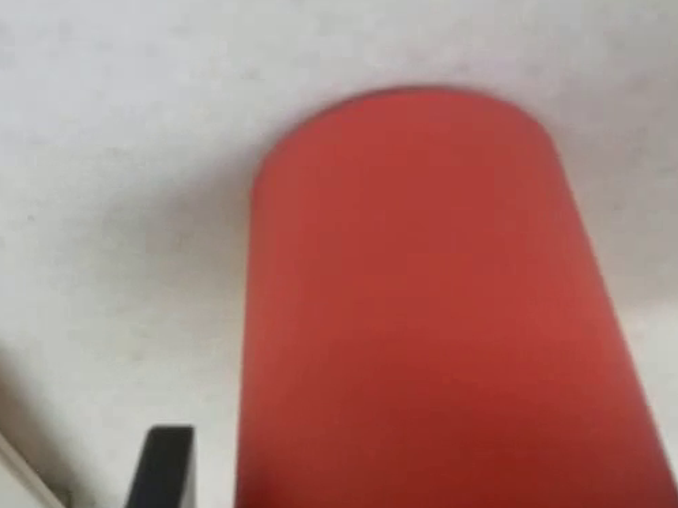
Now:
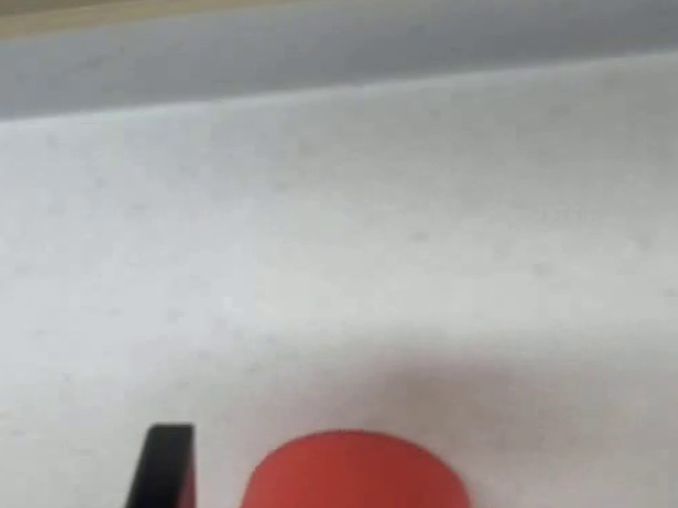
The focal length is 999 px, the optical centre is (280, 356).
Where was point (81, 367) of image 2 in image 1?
[22, 10]
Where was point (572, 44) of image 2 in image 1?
out of view
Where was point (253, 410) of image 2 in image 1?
[289, 61]
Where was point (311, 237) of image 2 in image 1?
out of view
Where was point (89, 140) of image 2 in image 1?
out of view
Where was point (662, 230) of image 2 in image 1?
out of view
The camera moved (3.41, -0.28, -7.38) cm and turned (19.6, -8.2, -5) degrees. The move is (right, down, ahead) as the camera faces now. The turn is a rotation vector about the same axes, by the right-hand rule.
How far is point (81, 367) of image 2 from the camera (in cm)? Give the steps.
Match in image 1: (22, 10)
Lens distortion: small
Corrected for the turn = (22, 10) rotated by (-19.6, 8.2, 5) degrees = (195, 355)
Shift in x = 195 - 81 = 114 px
Pixels from centre = 195 - 280 = -85 px
Depth = (focal length * move right - pixels from centre * move ahead) / shift = (999 * 3.41 - (-85) * (-7.38)) / 114 = (3406.59 - 627.3) / 114 = 2779.29 / 114 = 24.4 cm
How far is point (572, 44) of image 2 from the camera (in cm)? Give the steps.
Match in image 1: out of view, so can't triangulate
Depth ~ 17.6 cm
